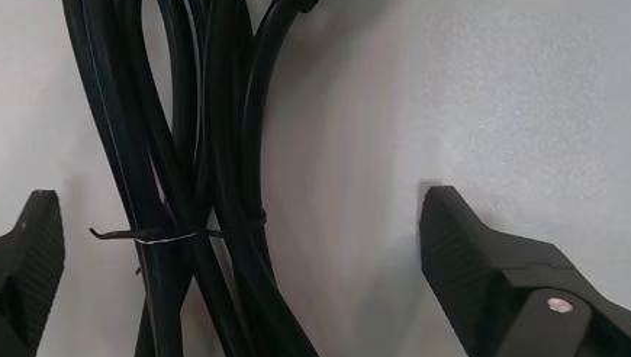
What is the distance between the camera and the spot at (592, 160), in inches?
6.3 in
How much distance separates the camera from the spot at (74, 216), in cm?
15.9 cm
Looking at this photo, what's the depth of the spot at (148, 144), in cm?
13.6 cm
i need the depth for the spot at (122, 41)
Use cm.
12.9 cm
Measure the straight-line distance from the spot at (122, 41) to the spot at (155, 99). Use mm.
15 mm
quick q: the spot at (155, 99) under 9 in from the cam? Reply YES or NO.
YES
